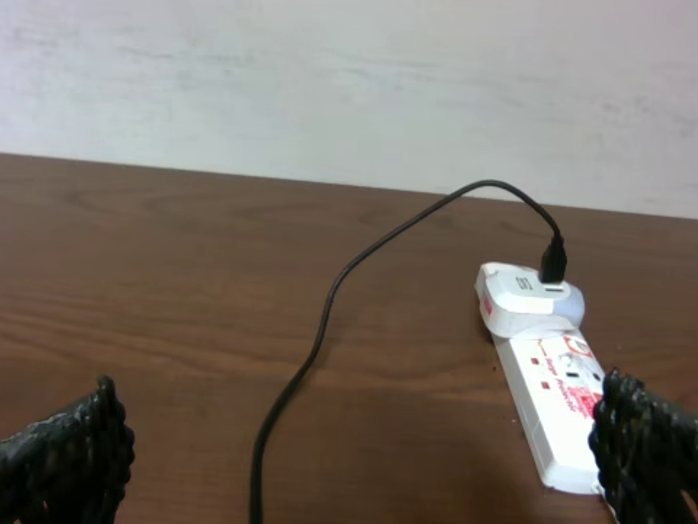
- In which horizontal direction in the image must the black plug be moved to line up with the gripper? Format: JSON
- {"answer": "left"}
- As pictured, are the gripper fingers to the right or the left of the white adapter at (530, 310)? Format: JSON
- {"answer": "left"}
